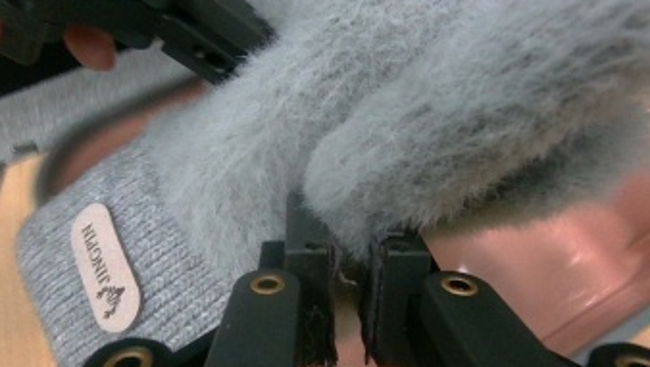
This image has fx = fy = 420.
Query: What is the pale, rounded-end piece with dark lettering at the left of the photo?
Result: It is a label patch that reads "JINGPIN".
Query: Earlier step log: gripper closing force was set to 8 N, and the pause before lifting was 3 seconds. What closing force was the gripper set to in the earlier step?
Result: 8 N
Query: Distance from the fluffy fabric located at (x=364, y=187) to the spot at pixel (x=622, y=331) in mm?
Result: Straight line: 184 millimetres.
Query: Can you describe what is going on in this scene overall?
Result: Black gripper jaws are up close to a grey knitted item with fluffy, fur-like material. Behind it is a shiny pinkish surface, with some light wood at the left edge. Another black mechanical part and what looks like a fingertip are visible at the upper left.
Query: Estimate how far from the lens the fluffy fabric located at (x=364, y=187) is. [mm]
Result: Depth: 82 millimetres.
